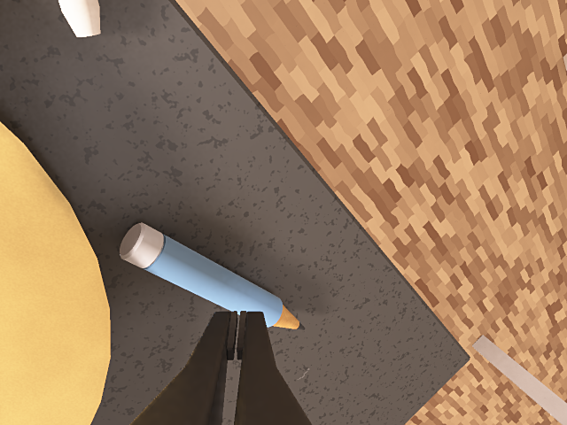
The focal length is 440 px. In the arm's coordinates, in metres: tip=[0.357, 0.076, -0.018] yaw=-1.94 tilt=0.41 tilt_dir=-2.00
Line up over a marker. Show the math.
Marker: at (201, 275)
Spot straight below the gripper: (194, 235)
Error right in the image ≈ -0.001 m
Error up in the image ≈ -0.010 m
Image right, in the arm's axes = (cos(yaw), sin(yaw)) = (cos(-1.94), sin(-1.94)) = (-0.361, -0.933)
Image up, in the arm's axes = (-sin(yaw), cos(yaw)) = (0.933, -0.361)
Move = error right · image right + error up · image up = -0.001 · (-0.361, -0.933) + (-0.010) · (0.933, -0.361) = (-0.009, 0.005) m
Goal = tip + move = (0.357, 0.076) + (-0.009, 0.005) = (0.348, 0.081) m
Length of the move = √((-0.009)² + 0.005²) = 0.010 m
Already lined up (within 0.02 m)? 0.010 < 0.02, so yes
